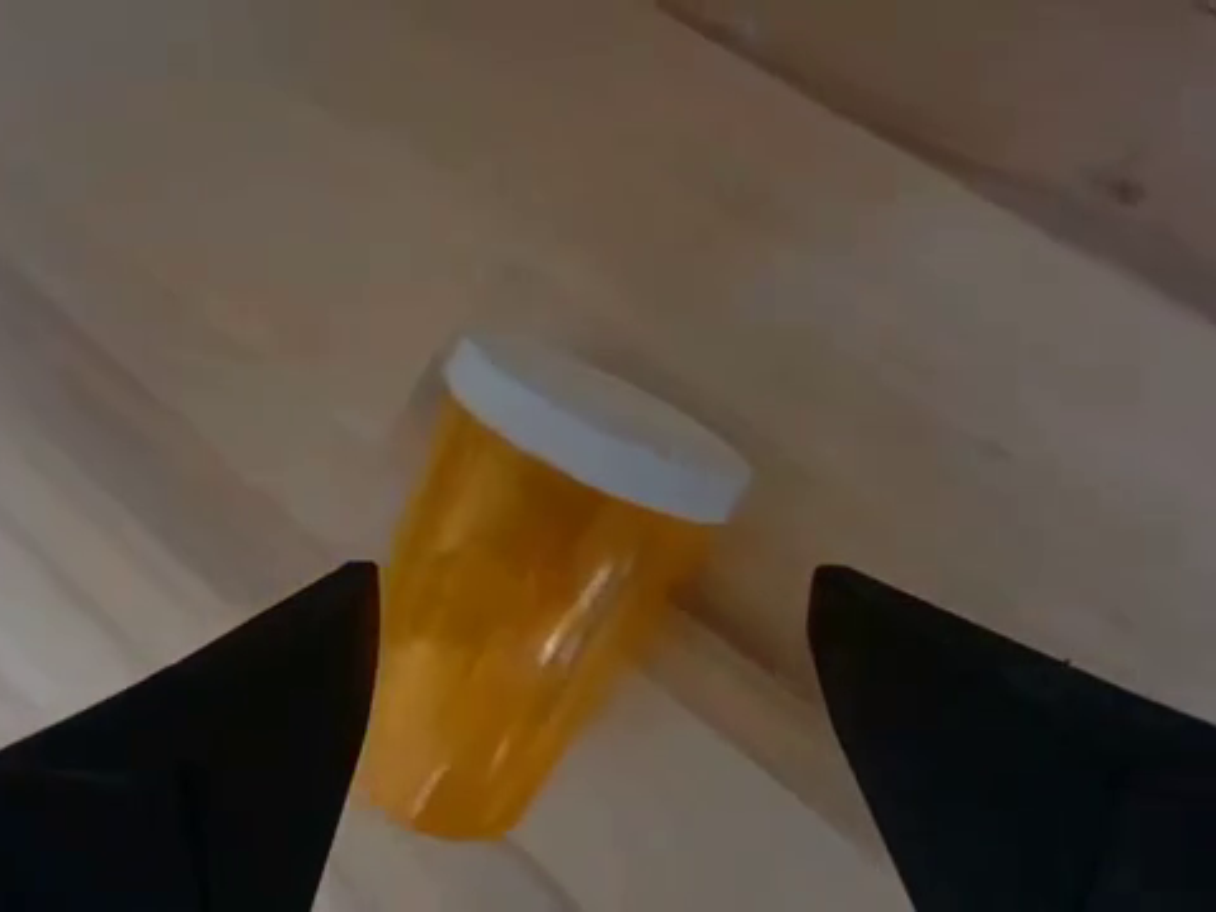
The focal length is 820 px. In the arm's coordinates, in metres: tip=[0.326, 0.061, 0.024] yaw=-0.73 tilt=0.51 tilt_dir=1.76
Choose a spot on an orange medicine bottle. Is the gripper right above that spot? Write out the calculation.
Orange medicine bottle: pixel (530, 621)
Spot straight below the gripper: (655, 580)
Gap right in the image ≈ -0.017 m
Gap up in the image ≈ -0.005 m
Image right, in the arm's axes = (cos(yaw), sin(yaw)) = (cos(-0.73), sin(-0.73)) = (0.745, -0.667)
Image up, in the arm's axes = (-sin(yaw), cos(yaw)) = (0.667, 0.745)
Move = gap right * image right + gap up * image up = -0.017 * (0.745, -0.667) + (-0.005) * (0.667, 0.745) = (-0.016, 0.008) m
New position = tip + move = (0.326, 0.061) + (-0.016, 0.008) = (0.310, 0.069) m
Distance to move = sqrt((-0.016)^2 + 0.008^2) = 0.018 m
Lined up (within 0.02 m)? 0.018 < 0.02, so yes
